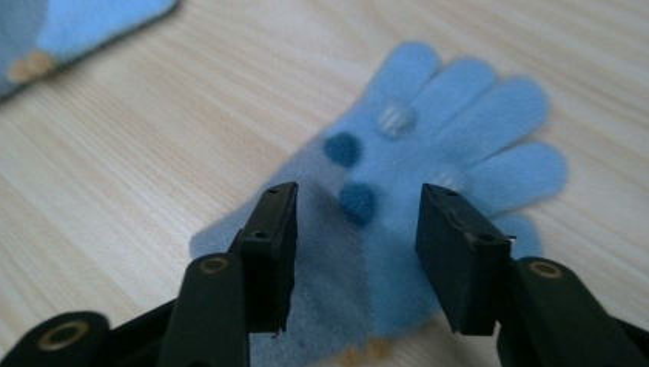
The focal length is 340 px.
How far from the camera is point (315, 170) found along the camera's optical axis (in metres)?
0.12

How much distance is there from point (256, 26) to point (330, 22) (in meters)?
0.03

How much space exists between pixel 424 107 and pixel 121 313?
13.9 cm

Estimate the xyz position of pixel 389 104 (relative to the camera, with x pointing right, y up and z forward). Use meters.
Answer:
(0.023, 0.029, 0.121)

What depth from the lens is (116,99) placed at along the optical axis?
148 mm

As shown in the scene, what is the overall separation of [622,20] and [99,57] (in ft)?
0.71

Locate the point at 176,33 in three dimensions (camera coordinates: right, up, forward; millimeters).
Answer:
(-67, 68, 150)

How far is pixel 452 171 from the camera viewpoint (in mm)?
115

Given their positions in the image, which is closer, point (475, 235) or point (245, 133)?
point (475, 235)

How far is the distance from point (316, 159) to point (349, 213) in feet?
0.07

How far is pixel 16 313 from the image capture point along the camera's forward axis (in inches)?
5.26

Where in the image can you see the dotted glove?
(452,138)

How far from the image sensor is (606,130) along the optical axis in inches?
4.55

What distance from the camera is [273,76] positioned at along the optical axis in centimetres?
13.8

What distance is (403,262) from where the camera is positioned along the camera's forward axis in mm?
106

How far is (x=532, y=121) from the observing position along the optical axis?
11.8 centimetres

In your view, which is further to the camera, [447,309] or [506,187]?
[506,187]
